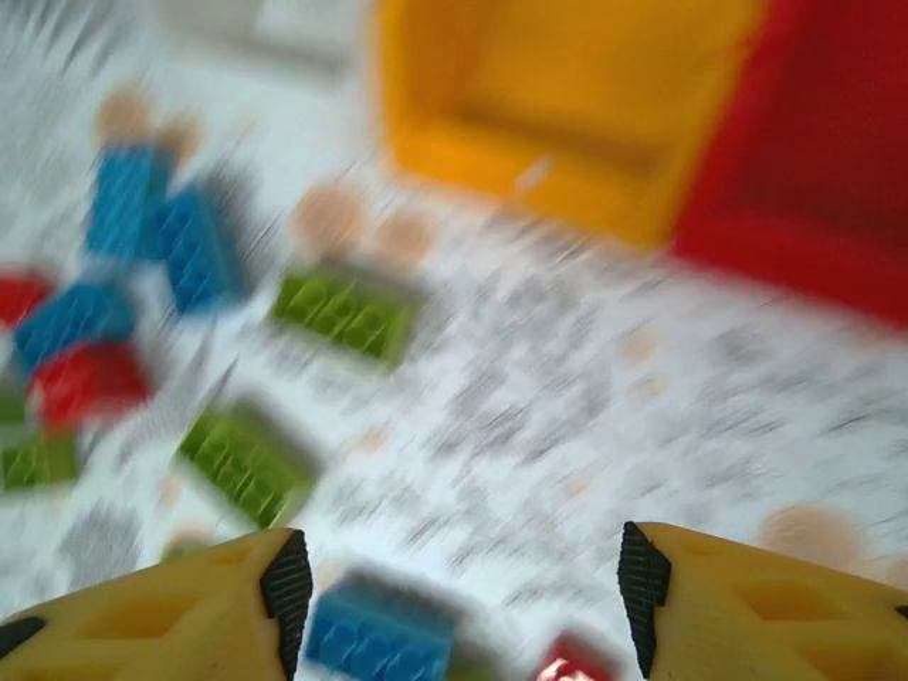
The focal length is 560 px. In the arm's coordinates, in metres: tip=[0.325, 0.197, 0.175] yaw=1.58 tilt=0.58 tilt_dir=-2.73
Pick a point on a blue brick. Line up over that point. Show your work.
Blue brick: pixel (380, 640)
Going straight down, the gripper lands at: (548, 449)
Error right in the picture ≈ -0.073 m
Error up in the picture ≈ -0.082 m
Picture right, in the arm's axes = (cos(yaw), sin(yaw)) = (cos(1.58), sin(1.58)) = (-0.009, 1.000)
Picture up, in the arm's axes = (-sin(yaw), cos(yaw)) = (-1.000, -0.009)
Move = error right × picture right + error up × picture up = -0.073 × (-0.009, 1.000) + (-0.082) × (-1.000, -0.009) = (0.083, -0.072) m
New position = tip + move = (0.325, 0.197) + (0.083, -0.072) = (0.408, 0.125) m
Length of the move = √(0.083² + (-0.072)²) = 0.110 m
Lined up before the move (within 0.02 m)? 0.110 ≥ 0.02, so no
